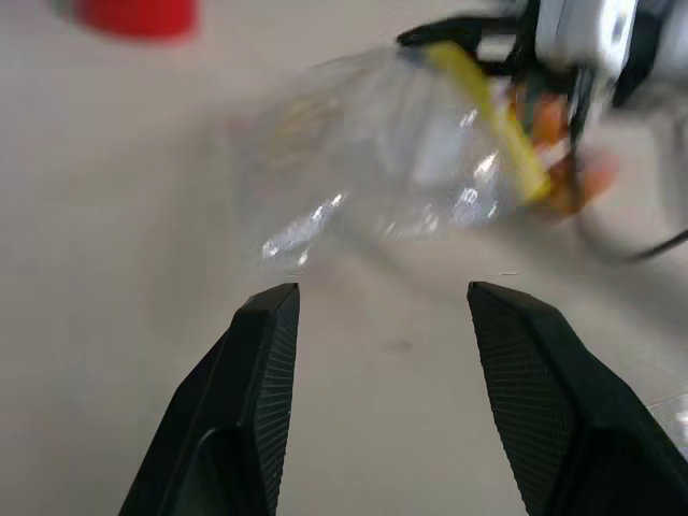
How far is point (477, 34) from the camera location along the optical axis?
23.9 cm

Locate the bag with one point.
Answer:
(376, 161)

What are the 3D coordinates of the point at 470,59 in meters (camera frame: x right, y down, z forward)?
(0.073, -0.119, 0.246)

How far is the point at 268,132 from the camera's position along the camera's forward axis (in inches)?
12.39

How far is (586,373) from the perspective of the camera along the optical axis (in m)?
0.06

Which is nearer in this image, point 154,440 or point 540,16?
point 154,440

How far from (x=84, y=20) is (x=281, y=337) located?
42.2 cm

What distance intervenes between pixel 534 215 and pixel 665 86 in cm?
10.8

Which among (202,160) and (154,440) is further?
(202,160)

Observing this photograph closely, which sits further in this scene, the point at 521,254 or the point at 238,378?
the point at 521,254

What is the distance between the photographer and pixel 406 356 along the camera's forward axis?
220 millimetres

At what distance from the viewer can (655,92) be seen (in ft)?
0.74

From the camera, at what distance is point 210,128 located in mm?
309

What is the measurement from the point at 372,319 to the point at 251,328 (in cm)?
16.5

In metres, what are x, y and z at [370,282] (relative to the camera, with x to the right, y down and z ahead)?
(0.016, 0.011, 0.251)

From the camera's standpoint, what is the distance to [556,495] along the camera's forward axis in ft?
0.21

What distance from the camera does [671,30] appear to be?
20.7 cm

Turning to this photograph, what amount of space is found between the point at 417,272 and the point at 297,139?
0.14m
